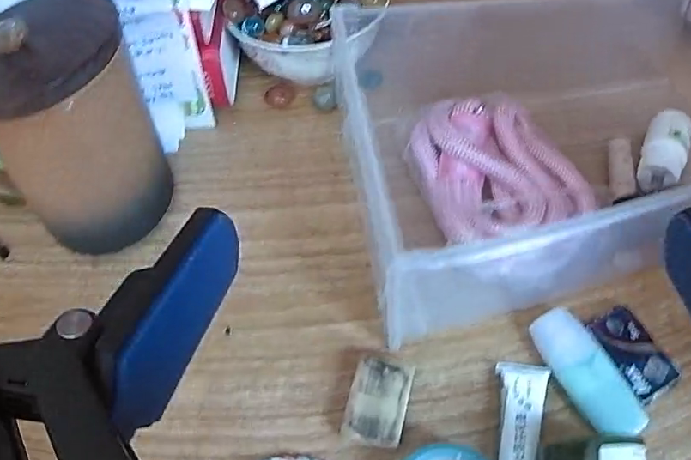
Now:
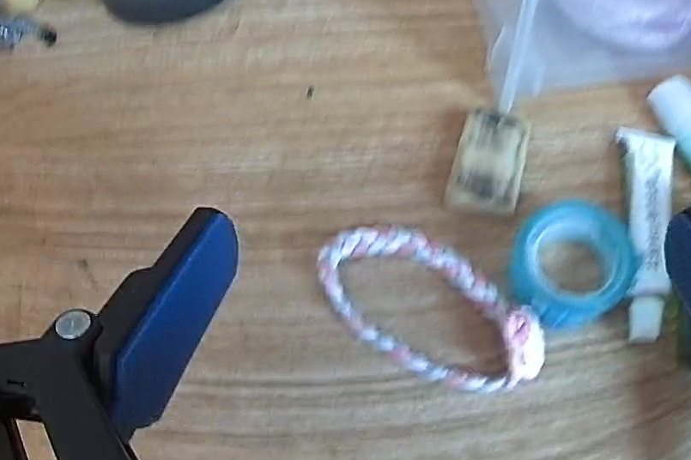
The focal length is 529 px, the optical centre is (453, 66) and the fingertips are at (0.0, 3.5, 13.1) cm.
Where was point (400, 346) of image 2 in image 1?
out of view
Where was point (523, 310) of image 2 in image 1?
out of view
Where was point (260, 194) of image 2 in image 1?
[193, 422]
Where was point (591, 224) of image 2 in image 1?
out of view
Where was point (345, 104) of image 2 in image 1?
[258, 343]
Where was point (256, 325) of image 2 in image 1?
out of view
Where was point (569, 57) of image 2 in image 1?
[455, 297]
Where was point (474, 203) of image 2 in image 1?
[364, 440]
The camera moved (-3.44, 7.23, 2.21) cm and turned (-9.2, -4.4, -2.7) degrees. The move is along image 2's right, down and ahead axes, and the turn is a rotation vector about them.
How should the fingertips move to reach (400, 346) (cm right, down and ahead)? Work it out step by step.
Match in image 1: out of view, so can't triangulate
Estimated depth ≈ 14.2 cm
Right of the camera ≈ -1.6 cm
Down from the camera ≈ 8.4 cm
From the fingertips = (right, down, depth) - fingertips = (-1.6, 8.4, 14.2) - (0.0, 3.5, 13.1) = (-1.6, 4.9, 1.1) cm
Would the fingertips close on that exact spot? no
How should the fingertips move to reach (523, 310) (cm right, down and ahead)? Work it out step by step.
Match in image 1: out of view, so can't triangulate
Estimated depth ≈ 13.8 cm
Right of the camera ≈ 2.0 cm
Down from the camera ≈ 6.9 cm
From the fingertips = (right, down, depth) - fingertips = (2.0, 6.9, 13.8) - (0.0, 3.5, 13.1) = (2.0, 3.4, 0.7) cm
Would the fingertips close on that exact spot? no
